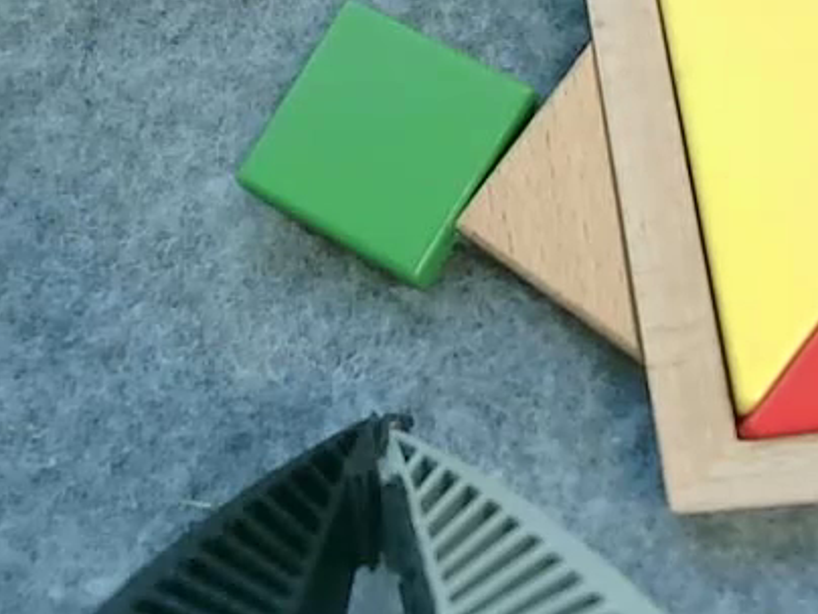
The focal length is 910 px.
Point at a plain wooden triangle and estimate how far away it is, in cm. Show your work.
Location: (561, 209)
Opposite edges: (458, 227), (616, 202)
Size in pixels = √((616 − 458)² + (227 − 202)²) = 160 px
True size ≈ 2.4 cm
Depth = focal length × true size ÷ size in pixels = 910 × 2.4 ÷ 160 = 13.7 cm
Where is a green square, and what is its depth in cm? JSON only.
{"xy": [387, 138], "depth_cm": 14.5}
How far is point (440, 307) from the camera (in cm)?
15.0
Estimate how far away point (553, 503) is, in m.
0.140
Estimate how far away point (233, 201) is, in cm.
16.3
